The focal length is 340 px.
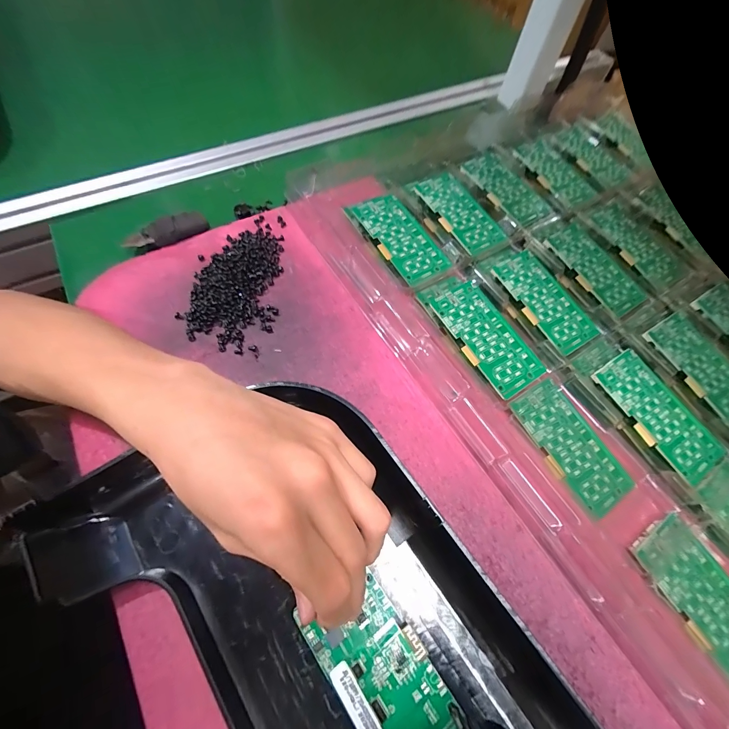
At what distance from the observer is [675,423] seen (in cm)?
25.1

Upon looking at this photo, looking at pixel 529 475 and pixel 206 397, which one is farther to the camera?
pixel 529 475

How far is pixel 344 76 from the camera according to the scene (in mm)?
1014

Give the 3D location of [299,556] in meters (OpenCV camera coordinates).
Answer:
(-0.025, 0.075, 0.134)

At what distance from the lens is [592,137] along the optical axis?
403 millimetres

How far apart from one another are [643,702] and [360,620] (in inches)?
6.49

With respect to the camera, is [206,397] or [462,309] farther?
[462,309]

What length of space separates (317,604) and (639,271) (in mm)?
380

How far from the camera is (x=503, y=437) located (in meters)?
0.248

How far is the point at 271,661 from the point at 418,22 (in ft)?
4.498

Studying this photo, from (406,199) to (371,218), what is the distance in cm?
6.3

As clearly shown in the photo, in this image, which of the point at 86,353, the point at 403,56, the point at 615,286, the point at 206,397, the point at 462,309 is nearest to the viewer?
the point at 206,397

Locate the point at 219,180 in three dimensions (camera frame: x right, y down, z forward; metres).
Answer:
(-0.151, -0.192, 0.357)

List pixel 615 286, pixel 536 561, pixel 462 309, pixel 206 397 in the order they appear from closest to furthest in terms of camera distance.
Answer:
pixel 206 397
pixel 536 561
pixel 462 309
pixel 615 286

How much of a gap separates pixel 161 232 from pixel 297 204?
0.420ft

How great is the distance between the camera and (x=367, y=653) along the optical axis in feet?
0.611

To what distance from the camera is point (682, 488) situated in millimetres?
235

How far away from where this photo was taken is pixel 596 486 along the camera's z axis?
0.788ft

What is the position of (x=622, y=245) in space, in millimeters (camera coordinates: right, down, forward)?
(249, -115, 331)

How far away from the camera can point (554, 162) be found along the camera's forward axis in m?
0.374

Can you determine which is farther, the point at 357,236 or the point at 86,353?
the point at 357,236

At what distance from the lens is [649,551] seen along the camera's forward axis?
214mm

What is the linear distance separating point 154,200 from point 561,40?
49.0 cm
